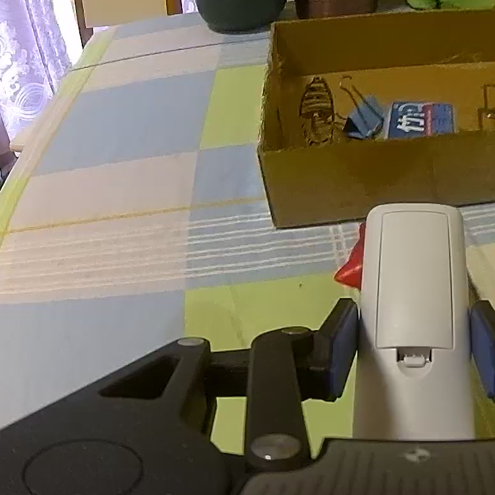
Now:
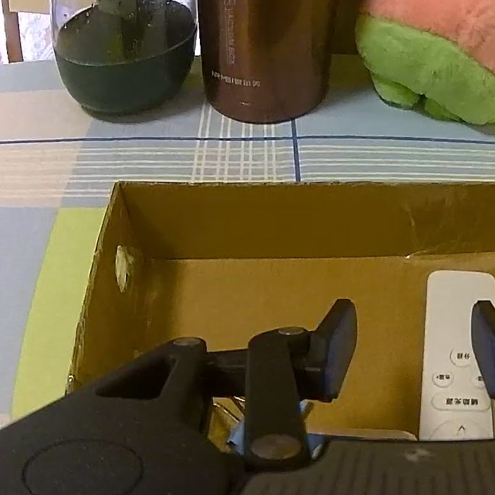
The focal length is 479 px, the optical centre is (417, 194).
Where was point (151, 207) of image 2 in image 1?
[291, 37]
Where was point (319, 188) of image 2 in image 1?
[383, 17]
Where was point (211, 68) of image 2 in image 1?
out of view
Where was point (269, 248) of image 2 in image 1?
[358, 61]
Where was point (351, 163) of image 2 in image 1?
hidden
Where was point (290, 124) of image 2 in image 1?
hidden
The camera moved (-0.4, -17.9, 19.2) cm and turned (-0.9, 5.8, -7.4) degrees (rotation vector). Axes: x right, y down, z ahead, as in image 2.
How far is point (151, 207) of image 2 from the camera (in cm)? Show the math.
Match in image 1: (291, 37)
Lens distortion: too large to triangulate
Depth ≈ 22.1 cm
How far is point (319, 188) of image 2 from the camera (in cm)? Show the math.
Match in image 1: (383, 17)
Lens distortion: too large to triangulate
Depth ≈ 24.0 cm
